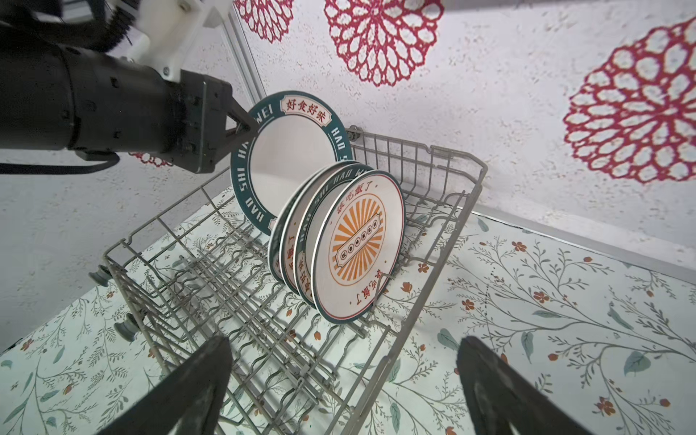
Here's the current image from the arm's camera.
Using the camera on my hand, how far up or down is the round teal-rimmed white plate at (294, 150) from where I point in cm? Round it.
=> Approximately 1 cm up.
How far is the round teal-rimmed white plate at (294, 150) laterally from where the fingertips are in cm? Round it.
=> Roughly 6 cm to the left for the round teal-rimmed white plate at (294, 150).
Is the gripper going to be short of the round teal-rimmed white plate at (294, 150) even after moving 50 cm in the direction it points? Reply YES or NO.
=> NO.
